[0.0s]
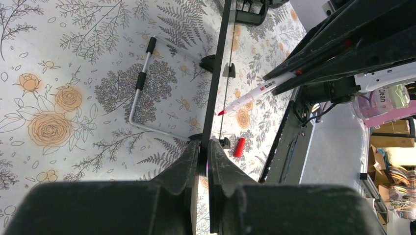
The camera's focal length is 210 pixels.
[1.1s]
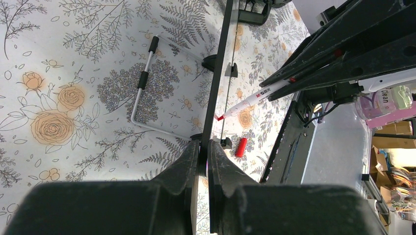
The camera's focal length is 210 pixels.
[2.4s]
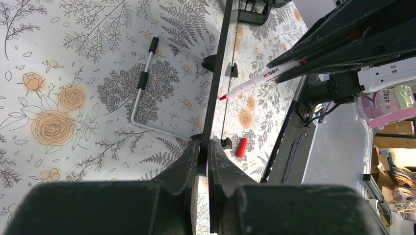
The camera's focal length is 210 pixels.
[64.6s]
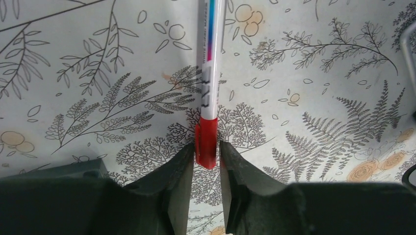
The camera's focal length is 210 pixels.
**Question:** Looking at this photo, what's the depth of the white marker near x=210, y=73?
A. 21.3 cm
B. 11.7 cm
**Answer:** B. 11.7 cm

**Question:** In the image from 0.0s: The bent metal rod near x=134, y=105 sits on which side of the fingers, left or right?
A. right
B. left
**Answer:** B. left

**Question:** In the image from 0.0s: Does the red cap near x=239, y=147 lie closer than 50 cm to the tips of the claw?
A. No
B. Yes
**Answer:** B. Yes

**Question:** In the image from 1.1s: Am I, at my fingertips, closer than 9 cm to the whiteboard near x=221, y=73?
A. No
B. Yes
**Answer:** B. Yes

